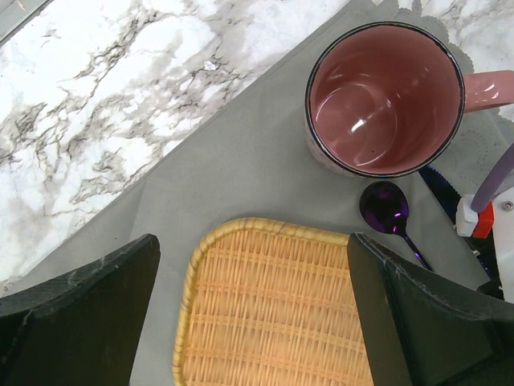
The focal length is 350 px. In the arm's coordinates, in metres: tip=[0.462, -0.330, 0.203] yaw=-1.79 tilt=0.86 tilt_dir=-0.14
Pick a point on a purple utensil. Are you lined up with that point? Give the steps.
Purple utensil: at (385, 211)
Going straight down, the gripper lands at: (278, 214)
Offset right in the image ≈ 0.090 m
Offset up in the image ≈ 0.005 m
Image right, in the arm's axes = (cos(yaw), sin(yaw)) = (cos(-1.79), sin(-1.79)) = (-0.217, -0.976)
Image up, in the arm's axes = (-sin(yaw), cos(yaw)) = (0.976, -0.217)
Move = offset right × image right + offset up × image up = 0.090 × (-0.217, -0.976) + 0.005 × (0.976, -0.217) = (-0.015, -0.089) m
Goal = tip + move = (0.462, -0.330) + (-0.015, -0.089) = (0.447, -0.419) m
Distance to move = √((-0.015)² + (-0.089)²) = 0.090 m
Lined up (within 0.02 m)? 0.090 ≥ 0.02, so no
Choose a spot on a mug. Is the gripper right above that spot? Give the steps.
Mug: at (392, 94)
Going straight down, the gripper lands at: (278, 214)
Offset right in the image ≈ 0.096 m
Offset up in the image ≈ 0.101 m
Image right, in the arm's axes = (cos(yaw), sin(yaw)) = (cos(-1.79), sin(-1.79)) = (-0.217, -0.976)
Image up, in the arm's axes = (-sin(yaw), cos(yaw)) = (0.976, -0.217)
Move = offset right × image right + offset up × image up = 0.096 × (-0.217, -0.976) + 0.101 × (0.976, -0.217) = (0.078, -0.116) m
Goal = tip + move = (0.462, -0.330) + (0.078, -0.116) = (0.540, -0.446) m
Distance to move = √(0.078² + (-0.116)²) = 0.140 m
Lined up (within 0.02 m)? 0.140 ≥ 0.02, so no
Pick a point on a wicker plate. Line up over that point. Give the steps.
Wicker plate: at (269, 331)
Going straight down, the gripper lands at: (278, 214)
Offset right in the image ≈ -0.009 m
Offset up in the image ≈ -0.110 m
Image right, in the arm's axes = (cos(yaw), sin(yaw)) = (cos(-1.79), sin(-1.79)) = (-0.217, -0.976)
Image up, in the arm's axes = (-sin(yaw), cos(yaw)) = (0.976, -0.217)
Move = offset right × image right + offset up × image up = -0.009 × (-0.217, -0.976) + (-0.110) × (0.976, -0.217) = (-0.105, 0.033) m
Goal = tip + move = (0.462, -0.330) + (-0.105, 0.033) = (0.357, -0.297) m
Distance to move = √((-0.105)² + 0.033²) = 0.110 m
Already lined up (within 0.02 m)? 0.110 ≥ 0.02, so no
